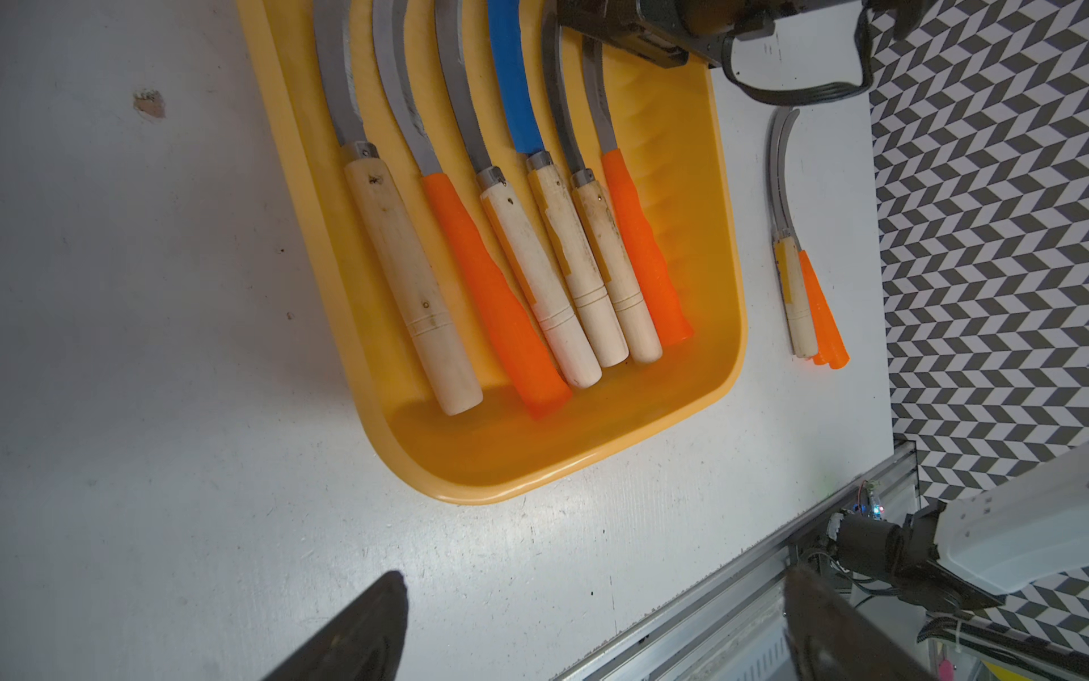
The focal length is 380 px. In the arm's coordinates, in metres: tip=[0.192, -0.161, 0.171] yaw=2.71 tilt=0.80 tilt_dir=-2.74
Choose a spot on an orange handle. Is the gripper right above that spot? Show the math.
Orange handle: at (542, 389)
Spot straight below the gripper: (459, 500)
Gap right in the image: about 0.066 m
Gap up in the image: about 0.045 m
Image right, in the arm's axes = (cos(yaw), sin(yaw)) = (cos(2.71), sin(2.71)) = (-0.908, 0.418)
Image up, in the arm's axes = (-sin(yaw), cos(yaw)) = (-0.418, -0.908)
Move = gap right * image right + gap up * image up = 0.066 * (-0.908, 0.418) + 0.045 * (-0.418, -0.908) = (-0.079, -0.013) m
Target = tip + move = (0.192, -0.161) + (-0.079, -0.013) = (0.113, -0.174) m
Distance to move = sqrt((-0.079)^2 + (-0.013)^2) = 0.080 m
Lined up (within 0.02 m)? 0.080 >= 0.02, so no
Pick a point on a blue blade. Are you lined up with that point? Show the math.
Blue blade: at (505, 29)
Spot straight below the gripper: (459, 500)
Gap right in the image: about 0.037 m
Gap up in the image: about 0.255 m
Image right, in the arm's axes = (cos(yaw), sin(yaw)) = (cos(2.71), sin(2.71)) = (-0.908, 0.418)
Image up, in the arm's axes = (-sin(yaw), cos(yaw)) = (-0.418, -0.908)
Move = gap right * image right + gap up * image up = 0.037 * (-0.908, 0.418) + 0.255 * (-0.418, -0.908) = (-0.140, -0.216) m
Target = tip + move = (0.192, -0.161) + (-0.140, -0.216) = (0.052, -0.377) m
Distance to move = sqrt((-0.140)^2 + (-0.216)^2) = 0.257 m
Lined up (within 0.02 m)? 0.257 >= 0.02, so no
